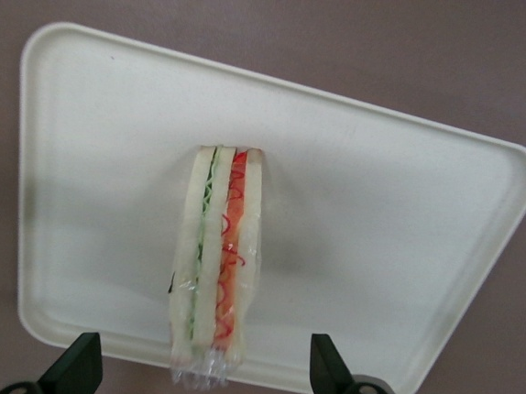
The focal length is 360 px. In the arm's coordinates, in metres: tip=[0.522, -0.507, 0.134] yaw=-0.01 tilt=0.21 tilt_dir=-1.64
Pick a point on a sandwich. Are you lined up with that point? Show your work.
Sandwich: pixel (214, 266)
Spot straight below the gripper: (215, 282)
Error right in the image ≈ 0.000 m
Error up in the image ≈ 0.008 m
Image right, in the arm's axes = (cos(yaw), sin(yaw)) = (cos(-0.01), sin(-0.01)) = (1.000, -0.010)
Image up, in the arm's axes = (-sin(yaw), cos(yaw)) = (0.010, 1.000)
Move = error right × image right + error up × image up = 0.000 × (1.000, -0.010) + 0.008 × (0.010, 1.000) = (0.000, 0.008) m
Goal = tip + move = (0.522, -0.507) + (0.000, 0.008) = (0.522, -0.499) m
Distance to move = √(0.000² + 0.008²) = 0.008 m
Lined up (within 0.02 m)? 0.008 < 0.02, so yes
